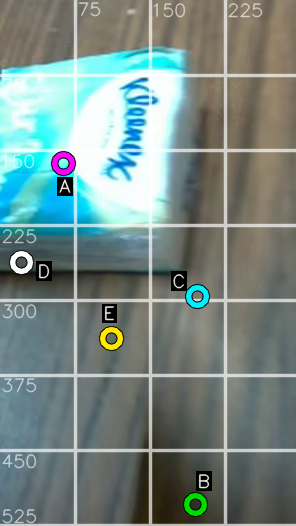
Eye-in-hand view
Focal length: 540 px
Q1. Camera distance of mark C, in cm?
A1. About 13.1 centimeters

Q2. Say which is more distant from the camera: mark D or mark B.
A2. Mark D

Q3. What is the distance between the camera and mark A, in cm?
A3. About 12.2 centimeters

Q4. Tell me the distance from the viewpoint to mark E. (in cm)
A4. About 13.4 centimeters

